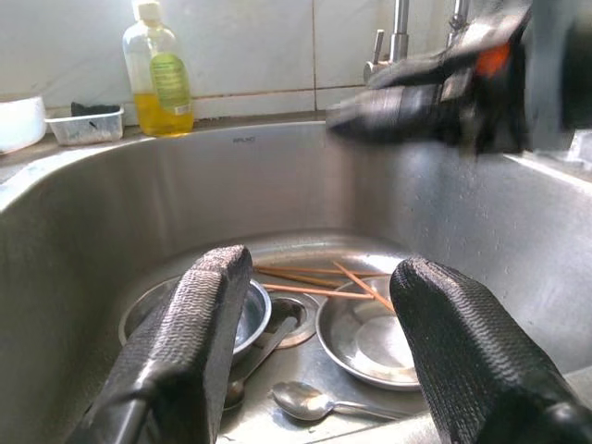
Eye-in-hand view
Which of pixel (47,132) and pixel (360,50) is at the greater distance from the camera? pixel (360,50)
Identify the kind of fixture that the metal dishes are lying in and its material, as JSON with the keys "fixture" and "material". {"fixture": "sink", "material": "stainless steel"}
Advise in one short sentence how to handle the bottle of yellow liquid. Grip it gently around the body and keep it upright so that the liquid doesn't spill.
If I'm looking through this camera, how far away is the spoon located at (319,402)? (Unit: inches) roughly 13.5 in
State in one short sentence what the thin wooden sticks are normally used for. They look like chopsticks, which are normally used for picking up food.
